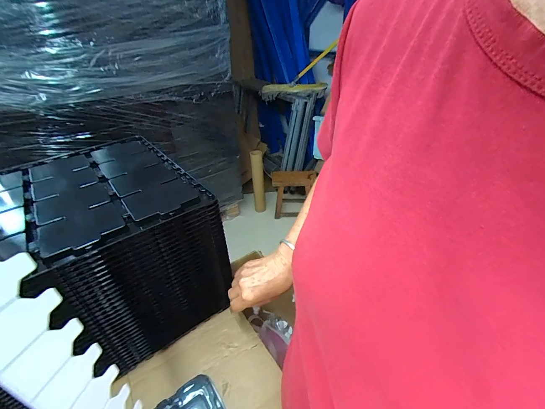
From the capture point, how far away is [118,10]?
1043 mm

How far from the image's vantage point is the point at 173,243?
1.262ft

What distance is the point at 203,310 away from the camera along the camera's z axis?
47.0cm

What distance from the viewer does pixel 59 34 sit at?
100.8cm

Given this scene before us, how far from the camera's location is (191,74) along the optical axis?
52.07 inches

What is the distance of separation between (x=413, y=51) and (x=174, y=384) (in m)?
0.50

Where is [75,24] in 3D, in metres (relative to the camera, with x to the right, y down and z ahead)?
(-0.729, -0.666, 1.010)

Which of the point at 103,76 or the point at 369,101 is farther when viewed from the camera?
the point at 103,76

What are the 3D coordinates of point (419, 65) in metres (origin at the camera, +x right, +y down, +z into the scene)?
(0.081, -0.076, 0.150)

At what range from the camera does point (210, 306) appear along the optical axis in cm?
47.8

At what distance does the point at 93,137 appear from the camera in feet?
4.02

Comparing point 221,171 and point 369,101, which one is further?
point 221,171

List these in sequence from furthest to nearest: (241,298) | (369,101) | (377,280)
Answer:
(241,298), (369,101), (377,280)

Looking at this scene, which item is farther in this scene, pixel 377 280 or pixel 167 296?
pixel 167 296

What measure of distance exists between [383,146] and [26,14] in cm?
133.7

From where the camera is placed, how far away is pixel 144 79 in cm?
122.8

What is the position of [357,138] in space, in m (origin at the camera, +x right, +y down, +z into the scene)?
(0.056, -0.044, 0.181)

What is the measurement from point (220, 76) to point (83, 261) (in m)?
1.30

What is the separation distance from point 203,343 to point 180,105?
3.961 ft

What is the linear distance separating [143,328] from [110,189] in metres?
0.22

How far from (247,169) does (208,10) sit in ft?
3.34

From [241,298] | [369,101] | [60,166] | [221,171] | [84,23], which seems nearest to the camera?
[369,101]

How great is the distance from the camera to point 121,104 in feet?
4.00
